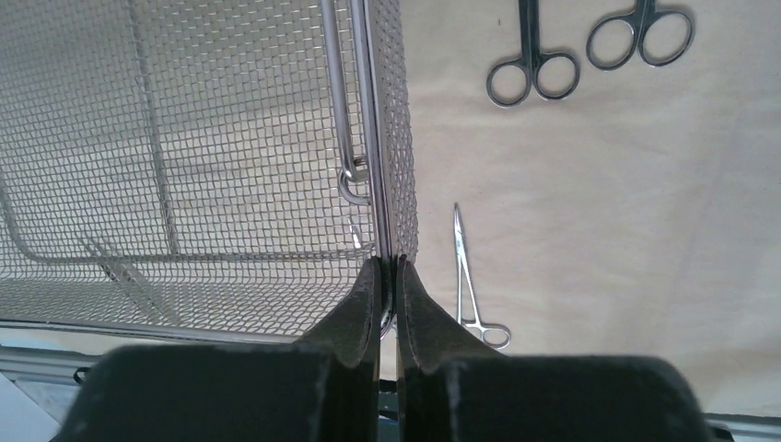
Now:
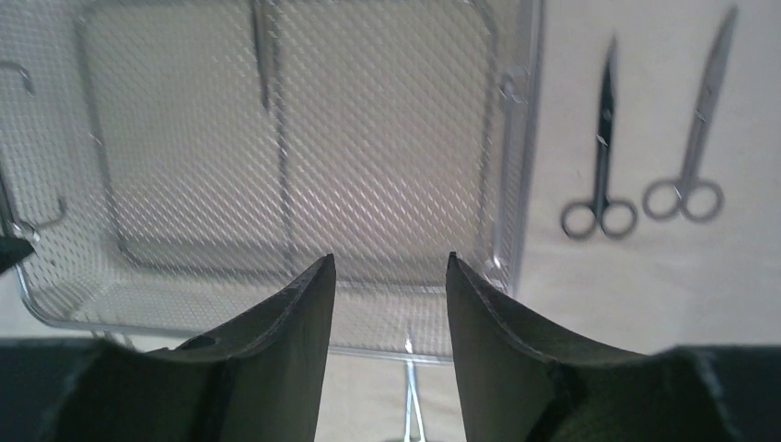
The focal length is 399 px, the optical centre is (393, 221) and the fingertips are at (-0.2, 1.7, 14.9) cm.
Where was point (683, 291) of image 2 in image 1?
[645, 152]
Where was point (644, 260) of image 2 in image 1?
[593, 122]
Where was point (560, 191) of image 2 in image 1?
[480, 50]
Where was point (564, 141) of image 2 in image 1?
out of view
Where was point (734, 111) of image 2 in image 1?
out of view
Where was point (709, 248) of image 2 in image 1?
[679, 96]
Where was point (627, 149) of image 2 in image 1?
out of view
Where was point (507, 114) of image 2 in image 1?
out of view
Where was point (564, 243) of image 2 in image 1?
[493, 113]
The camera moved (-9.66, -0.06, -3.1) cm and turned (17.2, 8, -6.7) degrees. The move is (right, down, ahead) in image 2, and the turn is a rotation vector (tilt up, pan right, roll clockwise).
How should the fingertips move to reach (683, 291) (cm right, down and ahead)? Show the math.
Same point in image 1: (645, 152)
Lens distortion: small
Without the rotation = (645, 152) rotated by (-17.2, -8, 6.7) degrees = (573, 298)
Shift in x = 573 - 683 = -110 px
Pixels from centre = 573 - 393 = 180 px
Depth = (focal length · move right - pixels from centre · move ahead) / shift = (399 · (-9.66) - 180 · (-3.1)) / (-110) = (-3854.34 - (-558)) / (-110) = -3296.34 / (-110) = 30.0 cm
Right of the camera ≈ 22.2 cm
Down from the camera ≈ 5.4 cm
From the fingertips = (right, down, depth) - fingertips = (22.2, 5.4, 30.0) - (-0.2, 1.7, 14.9) = (22.4, 3.7, 15.1) cm
Between the fingers? no
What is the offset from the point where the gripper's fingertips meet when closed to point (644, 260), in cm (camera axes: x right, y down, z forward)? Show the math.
Same point in image 1: (593, 122)
Lens distortion: small
Without the rotation = (593, 122) rotated by (-17.2, -8, 6.7) degrees = (527, 265)
Shift in x = 527 - 644 = -117 px
Pixels from centre = 527 - 393 = 134 px
Depth = (focal length · move right - pixels from centre · move ahead) / shift = (399 · (-9.66) - 134 · (-3.1)) / (-117) = (-3854.34 - (-415.4)) / (-117) = -3438.94 / (-117) = 29.4 cm
Right of the camera ≈ 18.7 cm
Down from the camera ≈ 2.9 cm
From the fingertips = (right, down, depth) - fingertips = (18.7, 2.9, 29.4) - (-0.2, 1.7, 14.9) = (18.9, 1.2, 14.5) cm
Between the fingers? no
